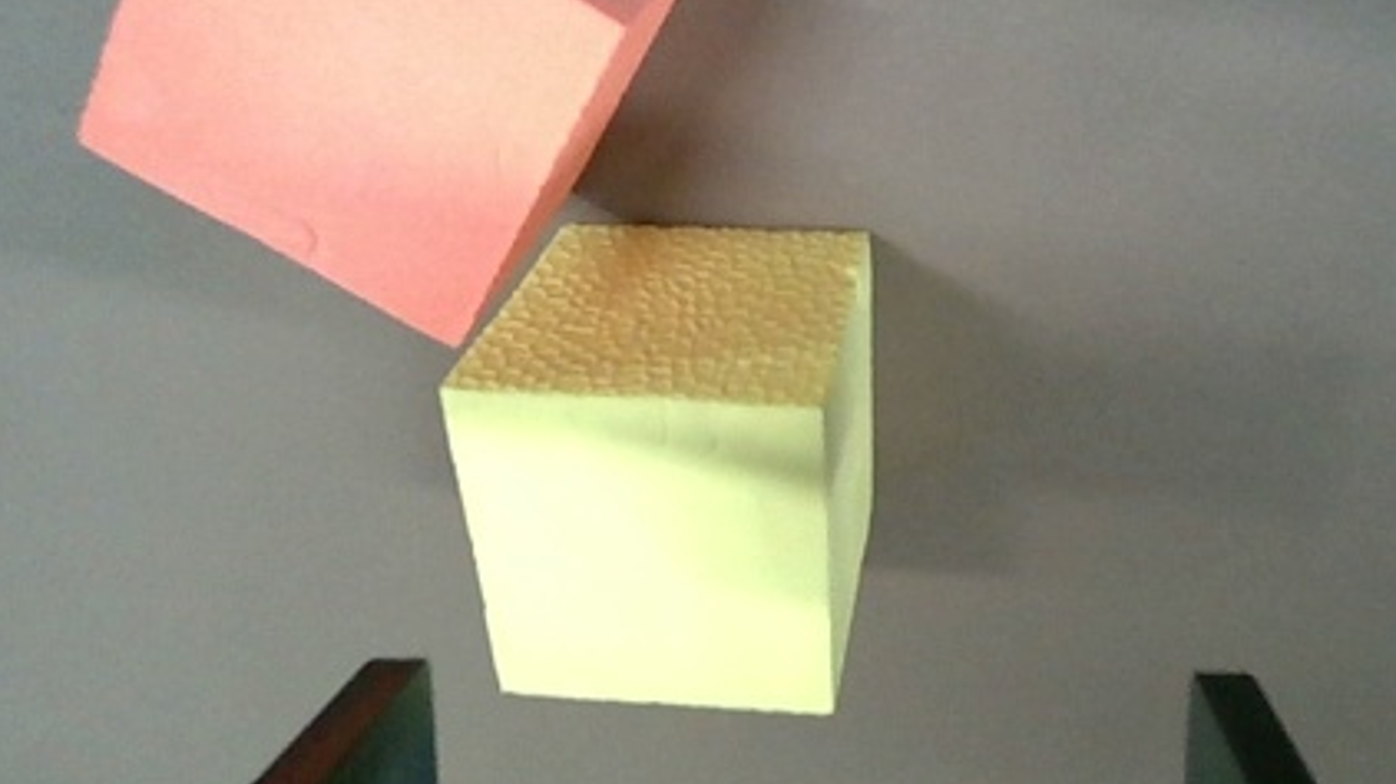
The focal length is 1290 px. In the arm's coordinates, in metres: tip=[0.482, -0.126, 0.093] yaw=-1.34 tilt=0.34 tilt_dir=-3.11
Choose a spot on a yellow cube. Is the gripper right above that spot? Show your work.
Yellow cube: at (669, 514)
Where the gripper would land: (856, 476)
Error right in the image ≈ -0.028 m
Error up in the image ≈ 0.003 m
Image right, in the arm's axes = (cos(yaw), sin(yaw)) = (cos(-1.34), sin(-1.34)) = (0.229, -0.973)
Image up, in the arm's axes = (-sin(yaw), cos(yaw)) = (0.973, 0.229)
Move = error right × image right + error up × image up = -0.028 × (0.229, -0.973) + 0.003 × (0.973, 0.229) = (-0.003, 0.028) m
Target = tip + move = (0.482, -0.126) + (-0.003, 0.028) = (0.479, -0.098) m
Length of the move = √((-0.003)² + 0.028²) = 0.028 m
Lined up (within 0.02 m)? 0.028 ≥ 0.02, so no
